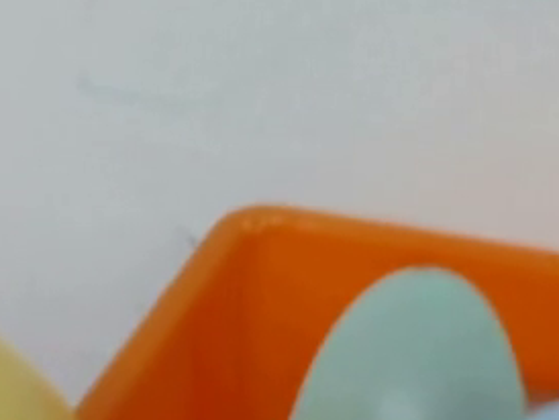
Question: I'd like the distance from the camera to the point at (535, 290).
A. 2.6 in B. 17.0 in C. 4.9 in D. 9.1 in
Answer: D. 9.1 in

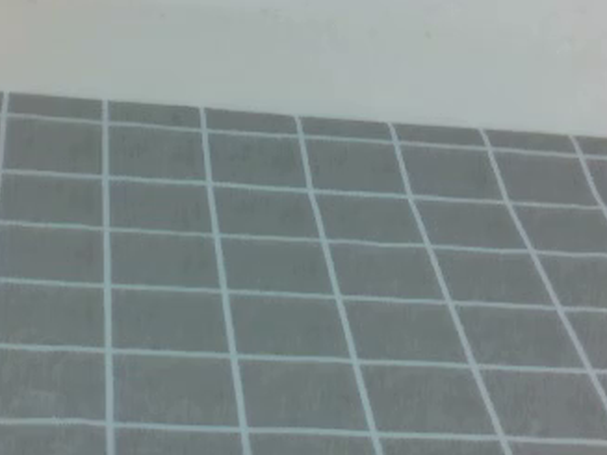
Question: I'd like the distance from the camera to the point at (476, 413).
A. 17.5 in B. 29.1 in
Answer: A. 17.5 in

